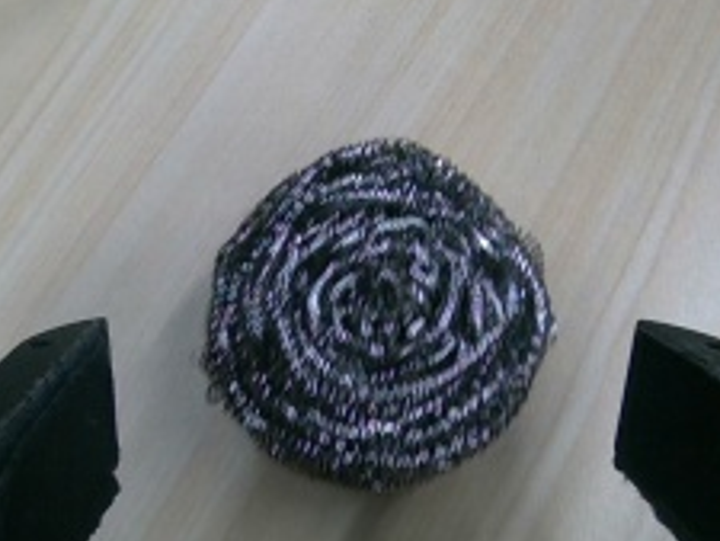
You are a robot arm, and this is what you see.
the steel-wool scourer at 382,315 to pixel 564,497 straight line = 62 millimetres
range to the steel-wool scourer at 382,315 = 109 millimetres
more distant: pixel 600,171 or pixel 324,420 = Pixel 600,171
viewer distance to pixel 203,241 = 154 millimetres
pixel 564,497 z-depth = 139 millimetres
